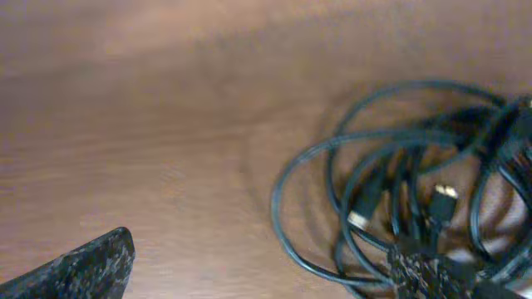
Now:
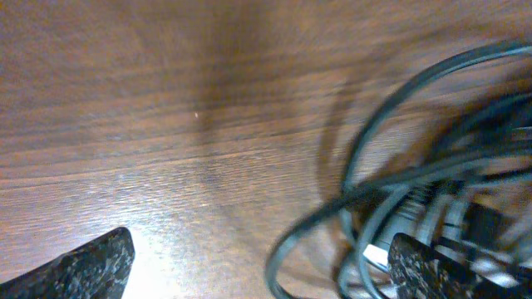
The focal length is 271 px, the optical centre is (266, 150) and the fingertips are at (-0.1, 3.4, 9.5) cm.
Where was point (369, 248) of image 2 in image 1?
[351, 214]
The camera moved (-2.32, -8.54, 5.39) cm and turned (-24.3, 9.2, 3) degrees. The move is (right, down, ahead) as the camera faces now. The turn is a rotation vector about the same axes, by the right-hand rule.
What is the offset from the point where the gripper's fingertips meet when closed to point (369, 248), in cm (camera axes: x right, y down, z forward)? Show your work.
Same point in image 1: (351, 214)
Lens distortion: small
Without the rotation = (351, 214) rotated by (24.3, -9.2, -3) degrees = (304, 94)
Parallax in y = 94 - 248 = -154 px
Pixels from centre = 94 - 150 = -56 px
Depth = (focal length * move down - pixels from centre * move ahead) / parallax = (271 * (-8.54) - (-56) * 5.39) / (-154) = (-2314.34 - (-301.84)) / (-154) = -2012.5 / (-154) = 13.1 cm
Right of the camera = (x - centre x) * depth / focal length = (369 - 266) * 13.1 / 271 = 5.0 cm
Down from the camera = (y - centre y) * depth / focal length = (248 - 150) * 13.1 / 271 = 4.7 cm
Offset = (right, down, depth) - fingertips = (5.0, 4.7, 13.1) - (-0.1, 3.4, 9.5) = (5.1, 1.3, 3.6) cm
Is that point where the fingertips would close? no
